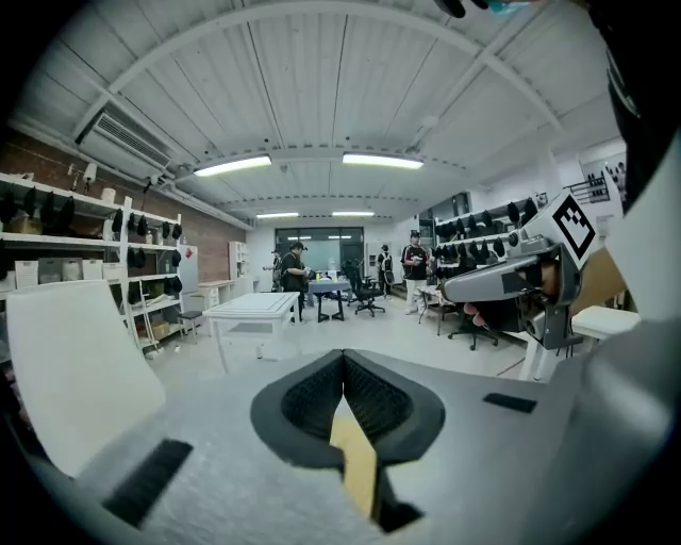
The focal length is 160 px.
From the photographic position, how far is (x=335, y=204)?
14.589 feet

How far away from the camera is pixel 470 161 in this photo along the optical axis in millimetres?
2167

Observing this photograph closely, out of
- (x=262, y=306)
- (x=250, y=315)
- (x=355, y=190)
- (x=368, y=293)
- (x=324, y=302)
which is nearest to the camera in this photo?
(x=250, y=315)

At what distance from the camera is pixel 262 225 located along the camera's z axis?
17.003ft

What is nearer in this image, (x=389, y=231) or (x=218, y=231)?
(x=218, y=231)

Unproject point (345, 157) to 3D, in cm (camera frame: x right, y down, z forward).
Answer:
(6.2, -158.7, 194.8)

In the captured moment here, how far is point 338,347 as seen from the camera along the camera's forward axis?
2.03 metres

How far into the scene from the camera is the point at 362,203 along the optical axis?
4.63 m

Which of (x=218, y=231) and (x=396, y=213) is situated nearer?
(x=218, y=231)

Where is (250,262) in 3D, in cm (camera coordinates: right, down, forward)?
(-318.6, -33.3, 525.7)

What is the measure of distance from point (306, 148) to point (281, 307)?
96.81 inches

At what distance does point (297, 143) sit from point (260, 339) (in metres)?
2.66

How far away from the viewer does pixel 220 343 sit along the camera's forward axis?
0.97 metres

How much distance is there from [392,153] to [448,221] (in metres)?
1.65

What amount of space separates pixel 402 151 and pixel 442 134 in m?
0.71

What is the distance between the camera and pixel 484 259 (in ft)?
6.58

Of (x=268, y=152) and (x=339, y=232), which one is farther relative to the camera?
(x=339, y=232)

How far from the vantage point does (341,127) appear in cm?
177.0

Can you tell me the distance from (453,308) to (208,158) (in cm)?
471.2

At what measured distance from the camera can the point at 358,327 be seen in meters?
2.73

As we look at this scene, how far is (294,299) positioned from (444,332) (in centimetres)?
231.1

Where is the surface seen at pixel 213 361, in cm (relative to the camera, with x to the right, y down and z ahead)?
(-154.8, 109.1, 150.4)

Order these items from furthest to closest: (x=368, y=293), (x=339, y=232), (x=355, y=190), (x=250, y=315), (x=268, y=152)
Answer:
1. (x=339, y=232)
2. (x=355, y=190)
3. (x=368, y=293)
4. (x=268, y=152)
5. (x=250, y=315)
